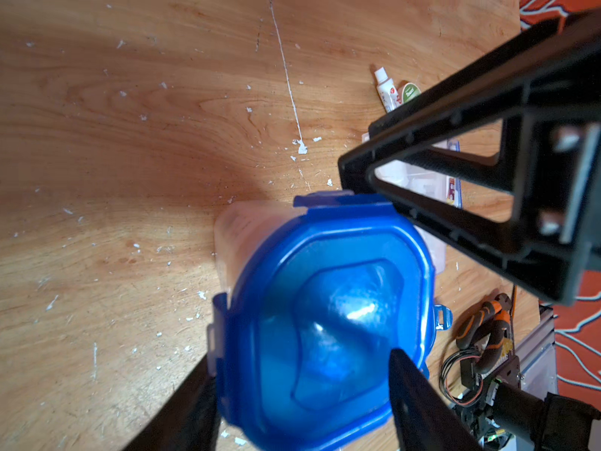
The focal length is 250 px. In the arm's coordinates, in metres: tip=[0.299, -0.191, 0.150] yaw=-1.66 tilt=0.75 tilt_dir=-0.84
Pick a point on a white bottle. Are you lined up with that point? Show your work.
White bottle: at (388, 93)
Where the gripper would land if lowered straight down: (311, 361)
Gap right in the picture ≈ 0.174 m
Gap up in the picture ≈ 0.192 m
Picture right, in the arm's axes = (cos(yaw), sin(yaw)) = (cos(-1.66), sin(-1.66)) = (-0.089, -0.996)
Picture up, in the arm's axes = (-sin(yaw), cos(yaw)) = (0.996, -0.089)
Move = gap right × picture right + gap up × picture up = 0.174 × (-0.089, -0.996) + 0.192 × (0.996, -0.089) = (0.176, -0.190) m
New position = tip + move = (0.299, -0.191) + (0.176, -0.190) = (0.475, -0.381) m
Distance to move = √(0.176² + (-0.190)²) = 0.259 m
Lined up (within 0.02 m)? 0.259 ≥ 0.02, so no
